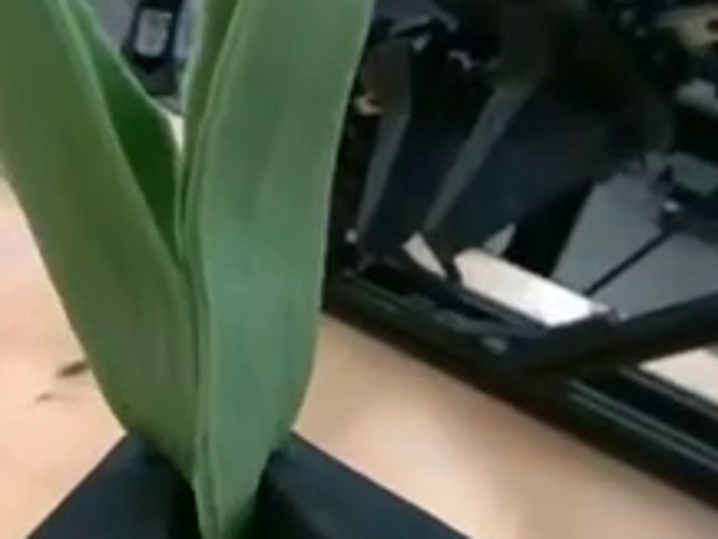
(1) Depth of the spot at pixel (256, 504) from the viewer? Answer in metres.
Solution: 0.094m
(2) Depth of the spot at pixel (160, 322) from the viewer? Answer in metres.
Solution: 0.094m
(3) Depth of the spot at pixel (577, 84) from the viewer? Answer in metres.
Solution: 0.357m
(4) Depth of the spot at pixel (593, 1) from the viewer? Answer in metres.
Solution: 0.344m
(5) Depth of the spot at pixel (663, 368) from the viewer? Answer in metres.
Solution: 0.707m
